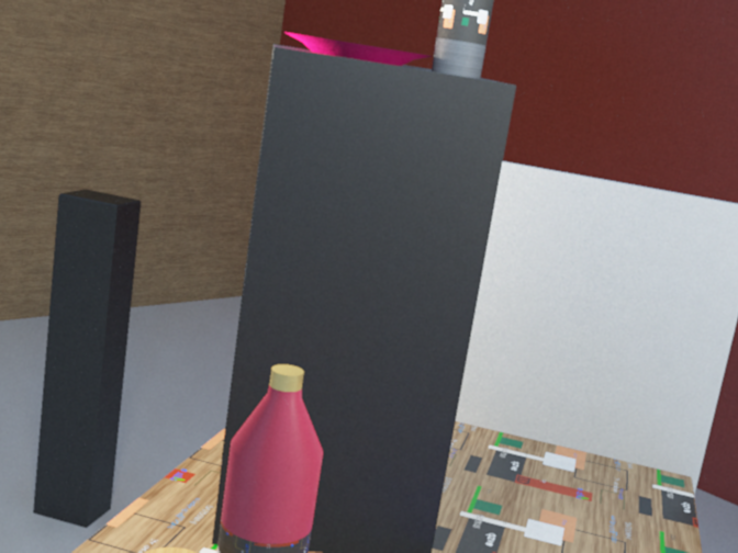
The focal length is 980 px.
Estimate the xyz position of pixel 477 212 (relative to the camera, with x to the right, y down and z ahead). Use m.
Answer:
(0.126, -0.075, 1.132)

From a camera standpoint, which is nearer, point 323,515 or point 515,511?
point 323,515

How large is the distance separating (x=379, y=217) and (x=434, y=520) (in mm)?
393

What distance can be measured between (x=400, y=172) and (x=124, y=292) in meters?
1.616

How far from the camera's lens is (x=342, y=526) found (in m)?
1.212

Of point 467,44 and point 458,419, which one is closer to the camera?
point 467,44

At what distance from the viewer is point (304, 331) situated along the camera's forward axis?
3.763 ft

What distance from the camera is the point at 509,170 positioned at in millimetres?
1627

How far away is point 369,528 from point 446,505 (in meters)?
0.213

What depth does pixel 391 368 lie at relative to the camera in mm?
1168

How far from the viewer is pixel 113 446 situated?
269.5cm

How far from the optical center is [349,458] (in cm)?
119.1

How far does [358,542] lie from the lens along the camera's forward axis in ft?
4.002

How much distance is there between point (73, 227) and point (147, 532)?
1.435m

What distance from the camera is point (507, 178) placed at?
1629 millimetres

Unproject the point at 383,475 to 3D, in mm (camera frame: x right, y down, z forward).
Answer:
(18, 245, 1201)
